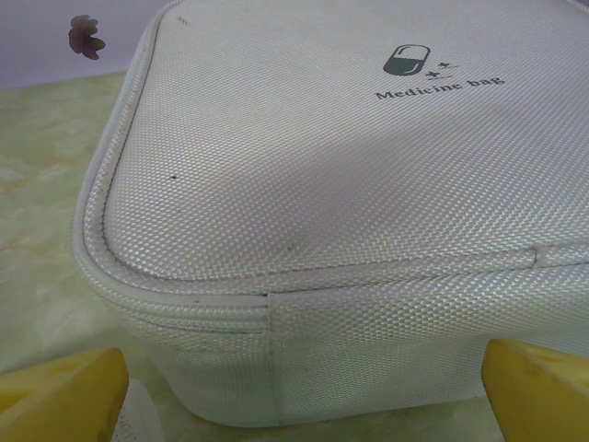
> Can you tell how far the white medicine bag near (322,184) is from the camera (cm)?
Depth: 10.7 cm.
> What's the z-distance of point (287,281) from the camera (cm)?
It's 8.5 cm away.
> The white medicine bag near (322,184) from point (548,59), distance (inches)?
~5.4 in
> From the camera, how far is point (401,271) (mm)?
It's 88 mm away.
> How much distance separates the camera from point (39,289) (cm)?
It's 18.7 cm away.
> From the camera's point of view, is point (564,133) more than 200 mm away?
No.
